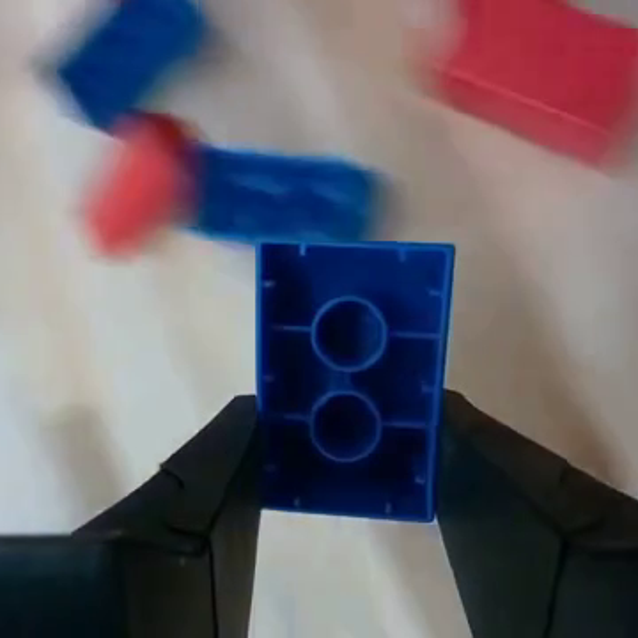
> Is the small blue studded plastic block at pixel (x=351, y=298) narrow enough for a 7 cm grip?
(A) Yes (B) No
A
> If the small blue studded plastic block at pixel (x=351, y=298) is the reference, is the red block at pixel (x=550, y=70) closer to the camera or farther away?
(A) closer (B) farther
B
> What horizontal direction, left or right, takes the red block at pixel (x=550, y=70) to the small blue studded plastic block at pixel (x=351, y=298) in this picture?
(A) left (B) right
A
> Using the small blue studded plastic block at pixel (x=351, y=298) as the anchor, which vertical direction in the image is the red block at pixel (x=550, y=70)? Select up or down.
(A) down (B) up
B
